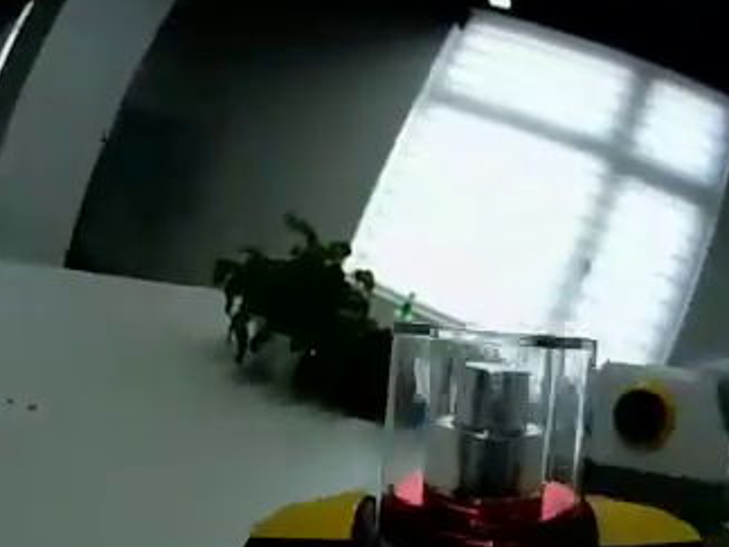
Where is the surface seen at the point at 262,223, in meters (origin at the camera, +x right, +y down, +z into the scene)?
(-0.629, -0.296, 2.854)

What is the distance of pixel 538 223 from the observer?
7.828ft

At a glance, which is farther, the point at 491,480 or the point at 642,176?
the point at 642,176

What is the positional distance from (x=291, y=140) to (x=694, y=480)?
292.8 centimetres

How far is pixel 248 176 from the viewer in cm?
293.2

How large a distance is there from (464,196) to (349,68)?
44.09 inches

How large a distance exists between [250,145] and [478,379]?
309.3cm

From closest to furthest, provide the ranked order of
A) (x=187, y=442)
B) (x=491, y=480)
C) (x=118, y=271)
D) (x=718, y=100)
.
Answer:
(x=491, y=480), (x=187, y=442), (x=718, y=100), (x=118, y=271)

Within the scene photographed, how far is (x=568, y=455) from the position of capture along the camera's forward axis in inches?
3.18

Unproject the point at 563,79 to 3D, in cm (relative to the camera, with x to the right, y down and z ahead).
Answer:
(110.0, -114.1, 242.7)

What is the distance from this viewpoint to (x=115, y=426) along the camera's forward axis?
1.900 ft

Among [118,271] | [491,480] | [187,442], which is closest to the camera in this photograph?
[491,480]

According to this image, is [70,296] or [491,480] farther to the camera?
[70,296]

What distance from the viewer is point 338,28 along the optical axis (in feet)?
9.480

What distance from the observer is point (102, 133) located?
2592mm

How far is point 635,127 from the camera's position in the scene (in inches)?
88.42

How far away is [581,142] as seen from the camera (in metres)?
2.351

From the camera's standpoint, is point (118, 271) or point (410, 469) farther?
point (118, 271)

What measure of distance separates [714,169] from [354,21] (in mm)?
2414

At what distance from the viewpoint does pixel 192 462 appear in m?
0.590

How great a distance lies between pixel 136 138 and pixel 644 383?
3.860 m

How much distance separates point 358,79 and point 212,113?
42.68 inches

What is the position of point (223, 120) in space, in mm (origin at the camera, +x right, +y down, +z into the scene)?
(-999, -1024, 3064)
